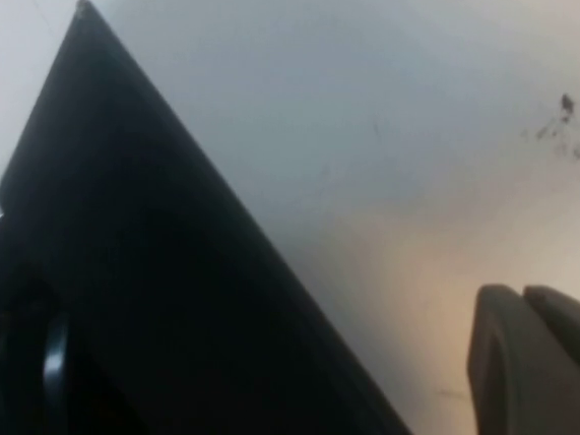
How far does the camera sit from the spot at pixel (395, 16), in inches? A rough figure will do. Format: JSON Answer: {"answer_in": 7}
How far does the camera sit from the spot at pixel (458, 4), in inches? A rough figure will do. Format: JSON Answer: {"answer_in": 7}
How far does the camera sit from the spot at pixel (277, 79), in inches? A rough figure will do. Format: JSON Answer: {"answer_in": 8}
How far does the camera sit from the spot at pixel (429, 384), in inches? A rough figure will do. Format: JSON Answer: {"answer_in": 7}
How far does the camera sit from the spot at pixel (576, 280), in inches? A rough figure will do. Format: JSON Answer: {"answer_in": 7}
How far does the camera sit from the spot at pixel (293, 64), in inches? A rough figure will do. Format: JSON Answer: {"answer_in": 8}
